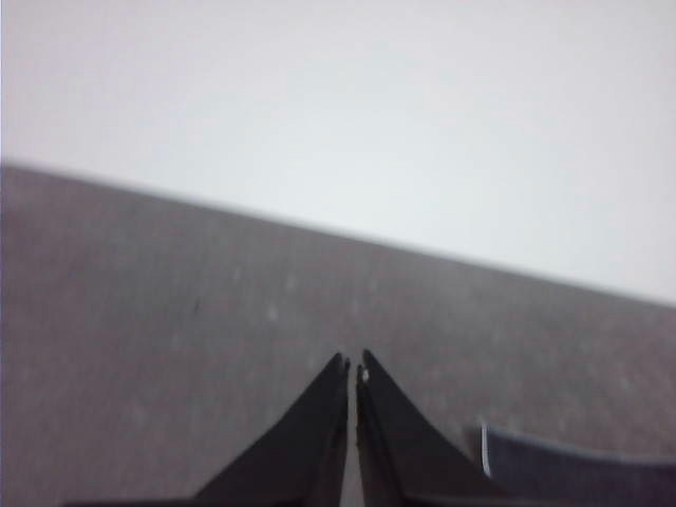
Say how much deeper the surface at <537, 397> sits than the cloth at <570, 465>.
8.3 centimeters

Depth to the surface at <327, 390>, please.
10.2 centimeters

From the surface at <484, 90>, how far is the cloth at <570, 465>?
49.9 centimeters

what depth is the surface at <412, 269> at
73.0 centimeters

